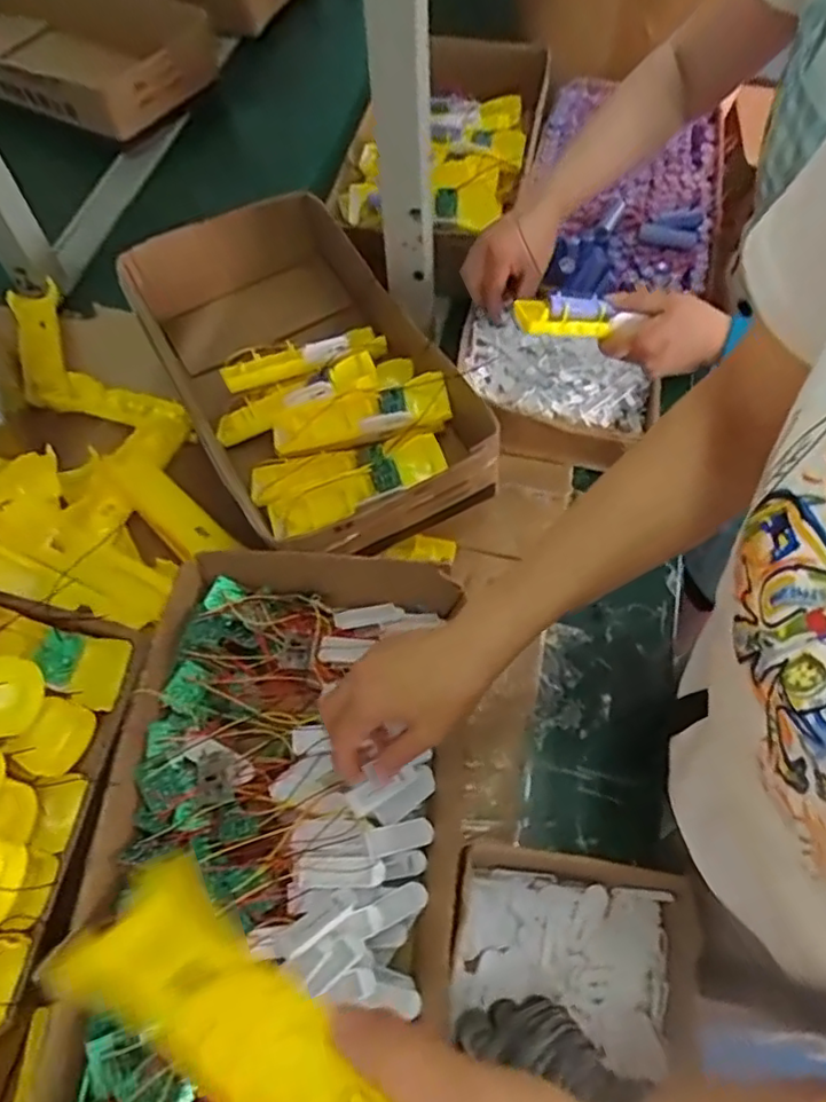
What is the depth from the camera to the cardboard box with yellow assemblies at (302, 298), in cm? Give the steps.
Edge pixels: (233, 210), (404, 538)
Actual size across the line of sight: about 37.2 cm
Size in pixels = sqrt((404 - 233)^2 + (538 - 210)^2) = 370 px
Focal length: about 700 px
Distance from the camera = focal length * actual size / size in pixels = 700 * 37.2 / 370 = 70.4 cm
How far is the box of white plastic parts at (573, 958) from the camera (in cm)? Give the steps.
Edge pixels: (451, 950), (701, 950)
Actual size across the line of sight: about 17.9 cm
Size in pixels = 701 - 451 = 250 px
Distance from the camera = focal length * actual size / size in pixels = 700 * 17.9 / 250 = 50.1 cm
